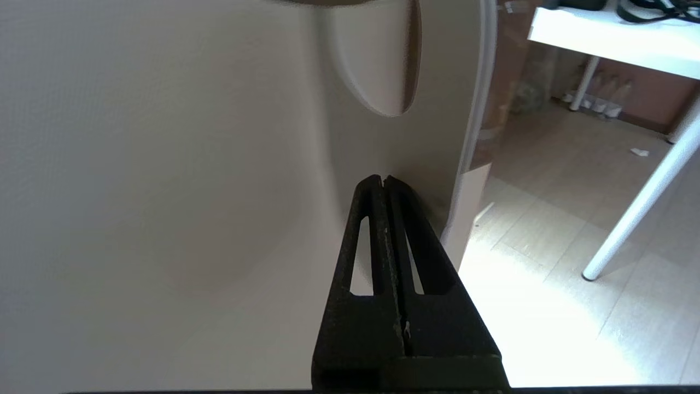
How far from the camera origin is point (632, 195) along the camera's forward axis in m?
1.408

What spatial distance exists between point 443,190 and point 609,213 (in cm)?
153.9

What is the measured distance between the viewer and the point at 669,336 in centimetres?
102.7

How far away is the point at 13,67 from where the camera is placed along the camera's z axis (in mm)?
116

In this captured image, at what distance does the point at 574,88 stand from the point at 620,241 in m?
1.156

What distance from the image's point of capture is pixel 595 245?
124.1cm

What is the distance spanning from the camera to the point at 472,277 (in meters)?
1.180

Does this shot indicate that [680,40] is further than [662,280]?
No

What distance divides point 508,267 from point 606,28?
2.402 ft

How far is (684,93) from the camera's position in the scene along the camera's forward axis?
1.578m

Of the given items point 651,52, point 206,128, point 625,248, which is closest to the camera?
point 206,128

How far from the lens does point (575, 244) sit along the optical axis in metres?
1.243

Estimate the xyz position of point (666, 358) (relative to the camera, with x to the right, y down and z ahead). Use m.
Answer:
(0.878, 0.432, 0.988)

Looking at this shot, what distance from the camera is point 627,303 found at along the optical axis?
3.585 feet

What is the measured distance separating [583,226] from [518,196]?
0.821 feet

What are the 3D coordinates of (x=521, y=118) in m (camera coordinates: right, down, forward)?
(0.864, -0.431, 1.801)

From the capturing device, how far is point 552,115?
1809 mm

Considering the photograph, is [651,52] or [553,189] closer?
[651,52]

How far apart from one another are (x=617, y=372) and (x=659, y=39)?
84.5 centimetres

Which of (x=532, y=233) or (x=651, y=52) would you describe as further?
(x=532, y=233)

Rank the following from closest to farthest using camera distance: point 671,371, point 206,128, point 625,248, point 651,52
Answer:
point 206,128 → point 651,52 → point 671,371 → point 625,248

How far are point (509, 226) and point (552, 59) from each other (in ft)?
3.083

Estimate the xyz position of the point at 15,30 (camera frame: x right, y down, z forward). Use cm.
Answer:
(-10.7, -5.5, 11.2)
